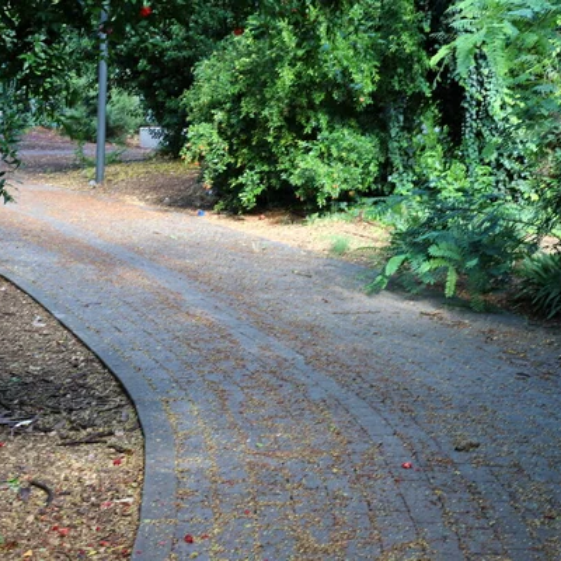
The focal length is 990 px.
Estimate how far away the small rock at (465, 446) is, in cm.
538.5
